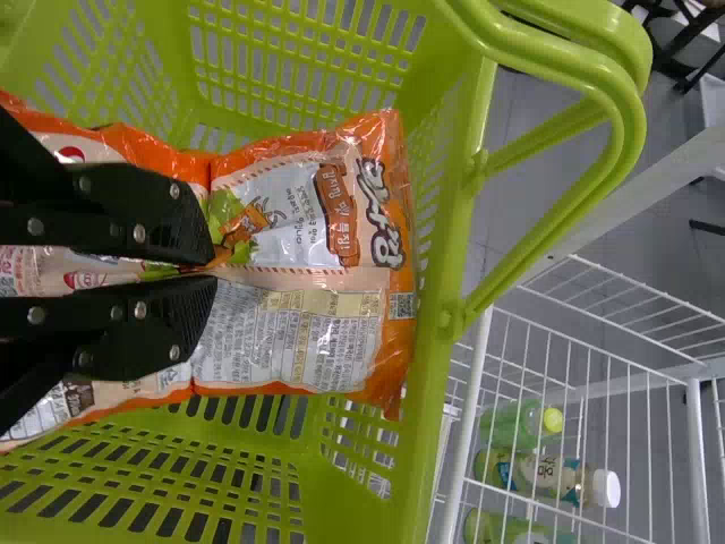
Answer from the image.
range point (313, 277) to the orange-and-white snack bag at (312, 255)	0.9cm.
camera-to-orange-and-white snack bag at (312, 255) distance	18.6cm.
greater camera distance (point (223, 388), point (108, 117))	Point (108, 117).
